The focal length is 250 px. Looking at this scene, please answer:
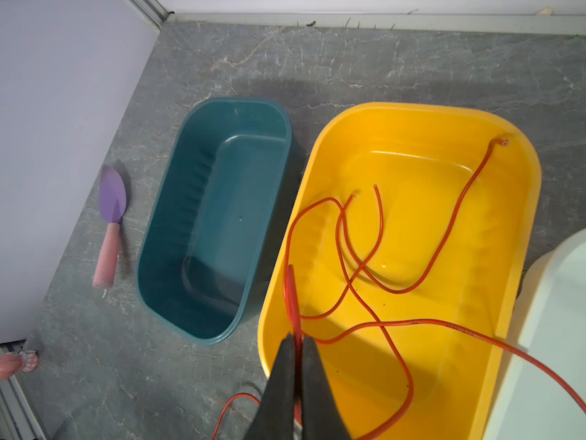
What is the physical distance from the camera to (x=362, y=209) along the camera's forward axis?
0.850 feet

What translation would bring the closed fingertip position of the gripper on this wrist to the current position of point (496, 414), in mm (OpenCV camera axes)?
(120, 59, 51)

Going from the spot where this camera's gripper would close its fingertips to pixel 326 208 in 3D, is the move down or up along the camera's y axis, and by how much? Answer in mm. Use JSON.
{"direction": "up", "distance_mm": 59}

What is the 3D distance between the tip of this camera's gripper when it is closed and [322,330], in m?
0.174

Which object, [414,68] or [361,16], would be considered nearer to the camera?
[414,68]

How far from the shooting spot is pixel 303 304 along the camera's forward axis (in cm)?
26.5

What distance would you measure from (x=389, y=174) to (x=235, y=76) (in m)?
0.284

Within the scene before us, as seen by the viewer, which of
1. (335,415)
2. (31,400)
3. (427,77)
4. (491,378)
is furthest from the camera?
(31,400)

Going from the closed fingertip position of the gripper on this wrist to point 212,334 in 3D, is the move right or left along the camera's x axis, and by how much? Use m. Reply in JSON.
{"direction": "left", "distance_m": 0.081}

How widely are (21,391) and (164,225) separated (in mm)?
466

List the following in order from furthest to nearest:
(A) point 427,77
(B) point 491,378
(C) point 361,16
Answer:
(C) point 361,16
(A) point 427,77
(B) point 491,378

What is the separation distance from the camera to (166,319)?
265mm

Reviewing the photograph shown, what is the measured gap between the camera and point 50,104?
44.7 centimetres

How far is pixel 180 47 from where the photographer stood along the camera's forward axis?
45.6 cm

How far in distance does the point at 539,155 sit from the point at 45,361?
762 millimetres

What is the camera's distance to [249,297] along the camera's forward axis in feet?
0.765

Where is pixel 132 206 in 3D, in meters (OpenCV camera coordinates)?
(-0.278, -0.022, 0.431)

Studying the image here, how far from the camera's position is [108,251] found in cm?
39.7

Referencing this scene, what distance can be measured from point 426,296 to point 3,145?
66.5cm

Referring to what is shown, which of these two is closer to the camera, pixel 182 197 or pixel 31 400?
pixel 182 197

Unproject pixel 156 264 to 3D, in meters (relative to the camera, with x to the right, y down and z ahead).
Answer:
(-0.172, 0.053, 0.314)

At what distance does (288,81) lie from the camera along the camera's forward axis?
33.7 centimetres

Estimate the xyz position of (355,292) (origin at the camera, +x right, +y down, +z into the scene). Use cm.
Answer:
(6.3, 6.7, 24.9)

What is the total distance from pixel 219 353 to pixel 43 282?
477 millimetres

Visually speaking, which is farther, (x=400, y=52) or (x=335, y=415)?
(x=400, y=52)

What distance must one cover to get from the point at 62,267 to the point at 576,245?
709 millimetres

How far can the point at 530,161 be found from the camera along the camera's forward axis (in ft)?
0.517
